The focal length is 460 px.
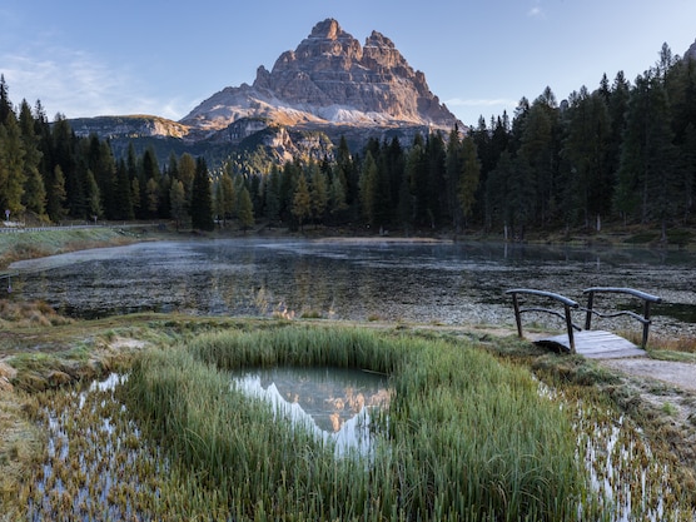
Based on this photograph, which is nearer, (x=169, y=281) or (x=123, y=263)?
(x=169, y=281)

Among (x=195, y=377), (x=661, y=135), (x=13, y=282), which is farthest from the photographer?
(x=661, y=135)

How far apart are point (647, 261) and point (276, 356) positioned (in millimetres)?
41681

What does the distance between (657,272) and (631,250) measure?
21.1 m

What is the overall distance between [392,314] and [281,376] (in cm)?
1104

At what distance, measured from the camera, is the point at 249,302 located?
86.0ft

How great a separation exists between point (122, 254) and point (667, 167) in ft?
231

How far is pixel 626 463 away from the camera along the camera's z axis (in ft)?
21.1

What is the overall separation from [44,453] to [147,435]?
1438 millimetres

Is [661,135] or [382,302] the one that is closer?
[382,302]

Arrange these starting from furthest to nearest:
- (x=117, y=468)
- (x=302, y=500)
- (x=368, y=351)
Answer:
(x=368, y=351) > (x=117, y=468) > (x=302, y=500)

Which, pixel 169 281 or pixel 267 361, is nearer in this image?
pixel 267 361

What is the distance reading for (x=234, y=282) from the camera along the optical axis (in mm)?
34610

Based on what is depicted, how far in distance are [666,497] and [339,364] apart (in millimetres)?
8300

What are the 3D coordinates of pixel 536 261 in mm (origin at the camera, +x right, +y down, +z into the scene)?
(19064, 11, 46394)

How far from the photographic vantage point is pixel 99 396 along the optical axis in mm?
9748

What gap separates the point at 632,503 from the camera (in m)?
5.46

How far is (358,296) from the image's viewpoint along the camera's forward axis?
1110 inches

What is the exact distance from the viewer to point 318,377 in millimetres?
11918

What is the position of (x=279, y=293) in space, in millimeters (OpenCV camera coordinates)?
(-4348, 2084, 29352)

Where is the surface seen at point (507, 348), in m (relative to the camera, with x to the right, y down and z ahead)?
(4.52, 2.48, 12.99)

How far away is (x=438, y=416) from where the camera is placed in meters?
7.29

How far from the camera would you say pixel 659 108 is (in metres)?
63.0
